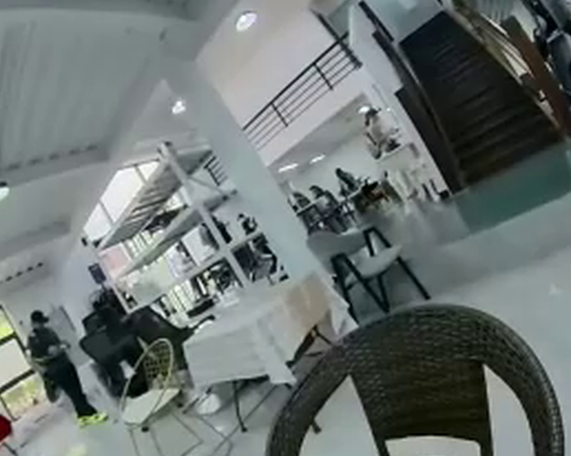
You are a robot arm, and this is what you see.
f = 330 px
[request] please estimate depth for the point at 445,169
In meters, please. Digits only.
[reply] 3.865
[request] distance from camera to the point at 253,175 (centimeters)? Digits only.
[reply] 266.1
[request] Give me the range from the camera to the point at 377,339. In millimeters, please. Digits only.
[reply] 670
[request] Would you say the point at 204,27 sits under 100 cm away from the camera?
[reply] No
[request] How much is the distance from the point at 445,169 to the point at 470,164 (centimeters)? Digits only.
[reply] 43.0
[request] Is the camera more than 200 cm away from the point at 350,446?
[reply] No
